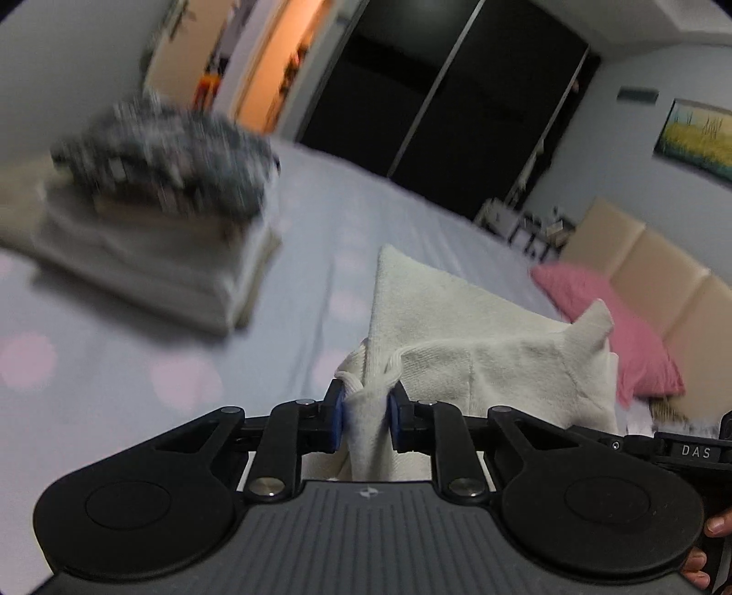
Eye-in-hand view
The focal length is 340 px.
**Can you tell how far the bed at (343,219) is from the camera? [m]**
It's about 0.84 m away.

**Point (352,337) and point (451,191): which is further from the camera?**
Point (451,191) is the more distant one.

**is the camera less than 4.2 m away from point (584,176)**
yes

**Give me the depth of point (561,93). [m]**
Somewhere near 1.91 m.

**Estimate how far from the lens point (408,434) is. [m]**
I'd say 0.09 m.

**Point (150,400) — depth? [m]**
Close to 0.25 m.

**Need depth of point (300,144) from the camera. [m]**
It's 2.25 m away.

